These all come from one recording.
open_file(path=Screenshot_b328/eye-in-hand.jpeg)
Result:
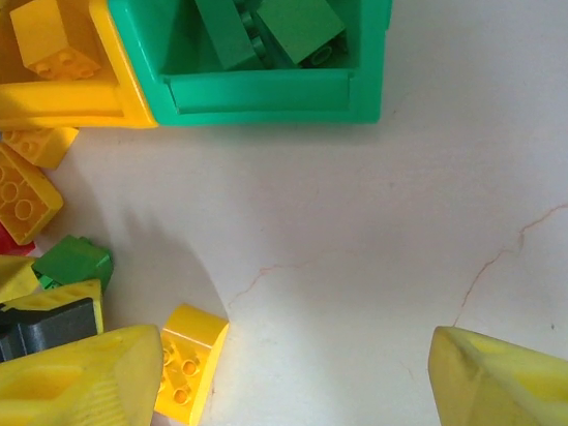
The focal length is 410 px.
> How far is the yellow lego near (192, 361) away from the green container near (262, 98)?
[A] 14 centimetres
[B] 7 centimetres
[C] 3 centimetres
[A]
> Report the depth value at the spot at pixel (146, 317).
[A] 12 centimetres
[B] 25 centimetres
[B]
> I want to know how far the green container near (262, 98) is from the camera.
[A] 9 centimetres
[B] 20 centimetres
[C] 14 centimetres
[B]
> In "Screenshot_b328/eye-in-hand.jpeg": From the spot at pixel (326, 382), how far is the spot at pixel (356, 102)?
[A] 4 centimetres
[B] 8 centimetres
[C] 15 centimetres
[C]
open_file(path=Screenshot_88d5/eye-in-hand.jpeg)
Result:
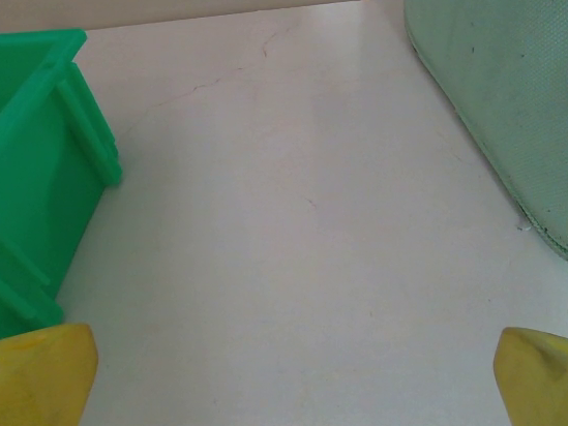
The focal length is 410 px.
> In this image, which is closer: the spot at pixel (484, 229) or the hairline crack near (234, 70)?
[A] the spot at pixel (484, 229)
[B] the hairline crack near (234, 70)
[A]
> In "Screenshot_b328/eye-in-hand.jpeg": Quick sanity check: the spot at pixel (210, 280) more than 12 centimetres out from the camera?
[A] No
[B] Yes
[B]
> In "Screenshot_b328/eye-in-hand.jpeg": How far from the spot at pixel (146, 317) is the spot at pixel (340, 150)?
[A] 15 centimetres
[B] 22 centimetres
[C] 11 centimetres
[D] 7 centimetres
[A]
